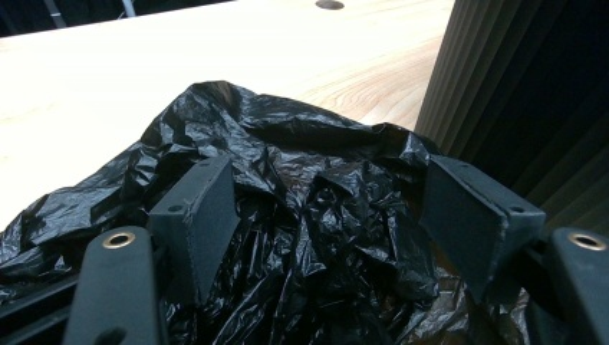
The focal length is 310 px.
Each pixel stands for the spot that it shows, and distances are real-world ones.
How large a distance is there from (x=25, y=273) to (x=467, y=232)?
0.178m

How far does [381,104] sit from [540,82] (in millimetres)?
184

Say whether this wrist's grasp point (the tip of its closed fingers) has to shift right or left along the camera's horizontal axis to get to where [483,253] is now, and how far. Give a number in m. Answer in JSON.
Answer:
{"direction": "right", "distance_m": 0.035}

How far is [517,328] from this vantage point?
15.9 cm

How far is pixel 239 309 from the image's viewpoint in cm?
12.6

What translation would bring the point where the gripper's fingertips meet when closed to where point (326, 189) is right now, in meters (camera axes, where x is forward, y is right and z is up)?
(0.023, 0.000, 0.000)

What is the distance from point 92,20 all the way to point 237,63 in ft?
6.553

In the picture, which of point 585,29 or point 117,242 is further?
point 585,29

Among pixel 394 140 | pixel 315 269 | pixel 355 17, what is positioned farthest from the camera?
pixel 355 17

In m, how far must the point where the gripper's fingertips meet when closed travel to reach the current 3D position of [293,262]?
0.037

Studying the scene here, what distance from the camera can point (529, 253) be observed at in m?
0.070

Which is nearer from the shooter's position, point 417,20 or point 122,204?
point 122,204

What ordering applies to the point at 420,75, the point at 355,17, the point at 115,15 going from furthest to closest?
the point at 115,15 > the point at 355,17 > the point at 420,75

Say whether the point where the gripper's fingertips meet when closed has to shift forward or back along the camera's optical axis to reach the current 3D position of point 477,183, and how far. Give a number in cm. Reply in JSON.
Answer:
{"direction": "back", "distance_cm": 2.9}

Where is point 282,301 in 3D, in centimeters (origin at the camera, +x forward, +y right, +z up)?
(13.3, -1.0, -5.5)

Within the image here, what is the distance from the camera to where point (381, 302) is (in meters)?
0.166

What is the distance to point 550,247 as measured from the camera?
0.213 feet

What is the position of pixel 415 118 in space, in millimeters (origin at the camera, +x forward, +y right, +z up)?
(317, 113, 55)

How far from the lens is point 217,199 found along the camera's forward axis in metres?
0.090

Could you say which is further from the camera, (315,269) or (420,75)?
(420,75)

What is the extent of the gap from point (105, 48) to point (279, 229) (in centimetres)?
36.8

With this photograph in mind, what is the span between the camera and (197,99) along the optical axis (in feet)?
0.593

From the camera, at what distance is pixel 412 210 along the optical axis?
17.5 centimetres

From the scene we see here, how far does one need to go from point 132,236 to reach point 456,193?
0.273 feet

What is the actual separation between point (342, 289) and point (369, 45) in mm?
374

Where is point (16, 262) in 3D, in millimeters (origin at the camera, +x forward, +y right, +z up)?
(136, -127, -39)

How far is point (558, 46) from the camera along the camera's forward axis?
0.143 metres
